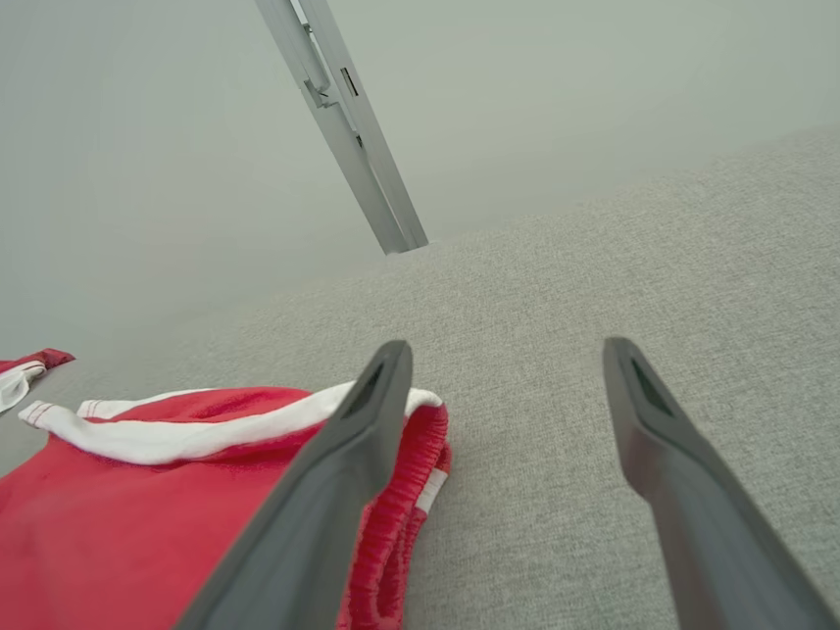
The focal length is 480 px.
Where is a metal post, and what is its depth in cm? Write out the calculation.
Location: (336, 101)
Endpoints: (313, 112), (365, 90)
Apparent size = sqrt((365 - 313)^2 + (112 - 90)^2) = 56 px
Physical size: about 7.8 cm
Depth = focal length * physical size / apparent size = 480 * 7.8 / 56 = 66.9 cm
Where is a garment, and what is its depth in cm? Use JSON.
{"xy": [108, 512], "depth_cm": 20.9}
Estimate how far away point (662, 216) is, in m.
0.340
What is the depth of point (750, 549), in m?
0.061
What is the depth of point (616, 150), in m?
0.672
